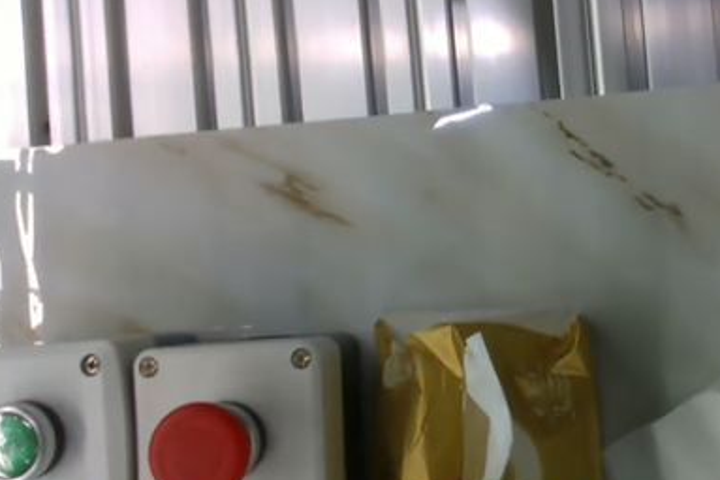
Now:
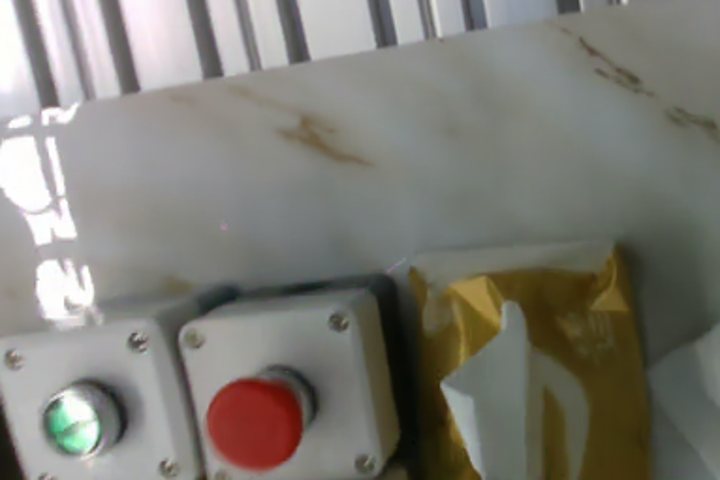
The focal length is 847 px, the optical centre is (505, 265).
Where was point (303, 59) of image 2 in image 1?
[296, 121]
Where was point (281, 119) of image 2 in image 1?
[266, 174]
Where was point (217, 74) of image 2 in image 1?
[211, 128]
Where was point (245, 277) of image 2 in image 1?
[204, 329]
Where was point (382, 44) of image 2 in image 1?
[373, 113]
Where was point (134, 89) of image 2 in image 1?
[127, 135]
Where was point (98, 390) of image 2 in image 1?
[40, 411]
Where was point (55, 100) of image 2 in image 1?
[47, 141]
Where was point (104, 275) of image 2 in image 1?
[59, 312]
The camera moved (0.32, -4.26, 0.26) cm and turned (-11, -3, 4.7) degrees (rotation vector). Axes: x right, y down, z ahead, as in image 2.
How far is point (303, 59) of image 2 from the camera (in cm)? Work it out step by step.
Match in image 1: (296, 121)
Lens distortion: small
Corrected for the turn = (296, 121) rotated by (11, 3, -4.7) degrees = (315, -34)
Shift in y = -34 − 59 = -93 px
Pixels from centre = -34 − 265 = -299 px
Depth = (focal length × move down − pixels from centre × move ahead) ÷ shift = (847 × (-4.26) − (-299) × 0.26) ÷ (-93) = (-3608.22 − (-77.74)) ÷ (-93) = -3530.48 ÷ (-93) = 38.0 cm
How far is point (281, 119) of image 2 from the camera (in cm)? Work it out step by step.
Match in image 1: (266, 174)
Lens distortion: small
Corrected for the turn = (266, 174) rotated by (11, 3, -4.7) degrees = (292, 26)
Shift in y = 26 − 119 = -93 px
Pixels from centre = 26 − 265 = -239 px
Depth = (focal length × move down − pixels from centre × move ahead) ÷ shift = (847 × (-4.26) − (-239) × 0.26) ÷ (-93) = (-3608.22 − (-62.14)) ÷ (-93) = -3546.08 ÷ (-93) = 38.1 cm
